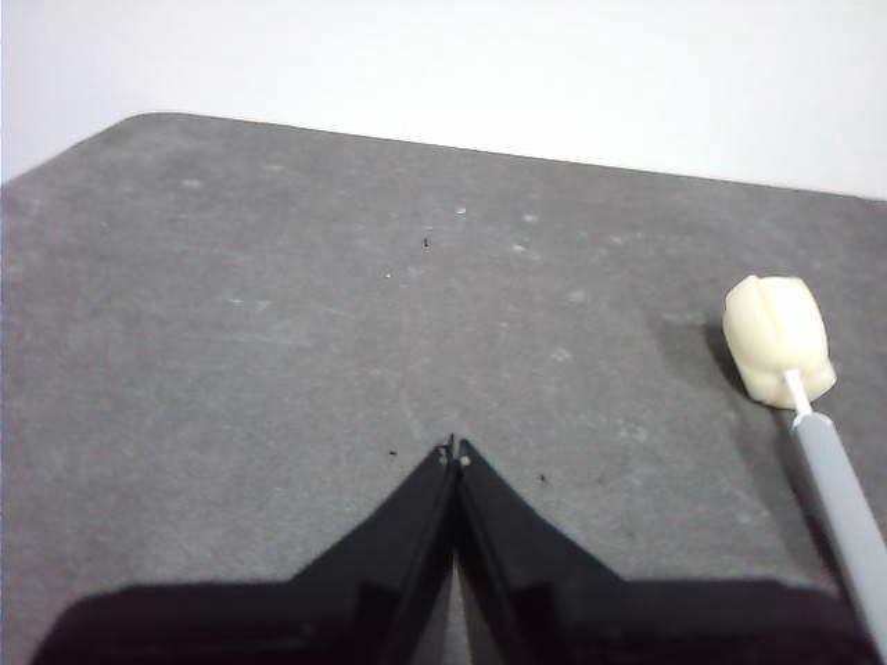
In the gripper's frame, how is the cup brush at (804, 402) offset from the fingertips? right by 18.9 centimetres, down by 8.3 centimetres, forward by 19.2 centimetres
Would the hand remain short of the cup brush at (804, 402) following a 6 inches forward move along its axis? yes
